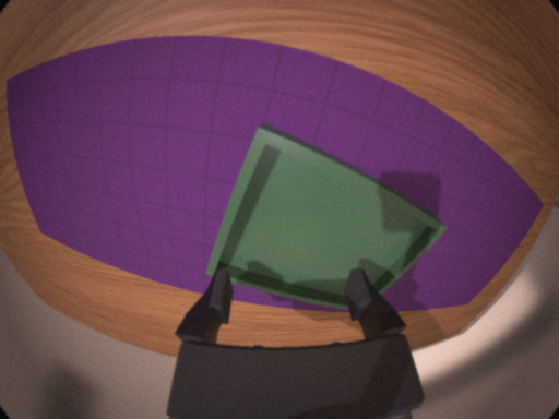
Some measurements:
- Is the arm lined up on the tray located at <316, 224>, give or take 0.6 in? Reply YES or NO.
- NO
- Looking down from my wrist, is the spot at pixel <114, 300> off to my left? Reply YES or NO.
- YES
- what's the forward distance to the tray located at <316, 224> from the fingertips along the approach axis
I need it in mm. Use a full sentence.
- The remaining forward travel before the fingers are even with the tray located at <316, 224> is 23 mm.
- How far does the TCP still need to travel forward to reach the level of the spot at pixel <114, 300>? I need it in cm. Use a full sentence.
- The forward distance from the fingertips along the approach axis to the spot at pixel <114, 300> is 3.3 cm.
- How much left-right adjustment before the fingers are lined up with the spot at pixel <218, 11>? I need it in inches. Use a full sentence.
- With respect to the gripper tips, the lateral displacement of the spot at pixel <218, 11> is 1.4 in to the left.
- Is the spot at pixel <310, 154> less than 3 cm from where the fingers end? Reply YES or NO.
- NO
